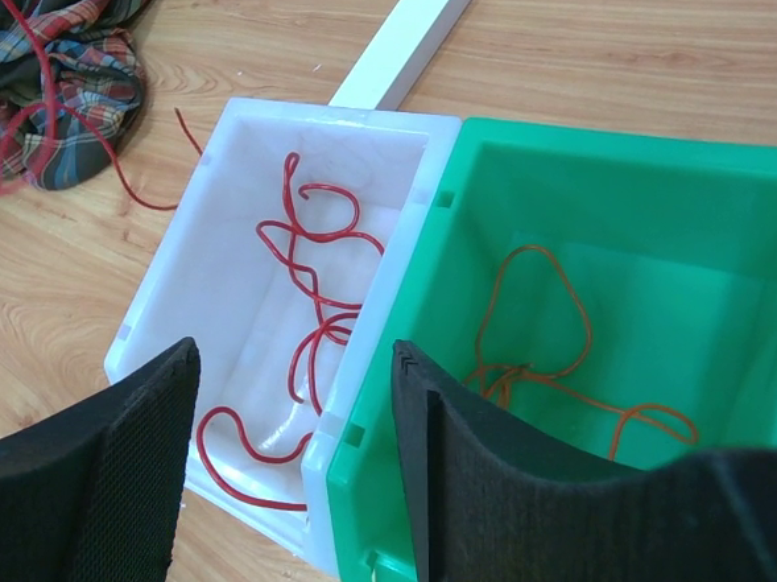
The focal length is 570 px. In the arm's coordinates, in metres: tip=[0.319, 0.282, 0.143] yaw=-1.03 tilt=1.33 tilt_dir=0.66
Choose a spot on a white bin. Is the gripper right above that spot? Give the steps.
White bin: pixel (187, 244)
Spot straight below the gripper: (368, 396)
Error right in the picture ≈ -0.088 m
Error up in the picture ≈ 0.081 m
Picture right, in the arm's axes = (cos(yaw), sin(yaw)) = (cos(-1.03), sin(-1.03)) = (0.515, -0.857)
Picture up, in the arm's axes = (-sin(yaw), cos(yaw)) = (0.857, 0.515)
Move = error right · picture right + error up · picture up = -0.088 · (0.515, -0.857) + 0.081 · (0.857, 0.515) = (0.024, 0.117) m
Target = tip + move = (0.319, 0.282) + (0.024, 0.117) = (0.343, 0.399) m
Length of the move = √(0.024² + 0.117²) = 0.119 m
Lined up (within 0.02 m)? 0.119 ≥ 0.02, so no
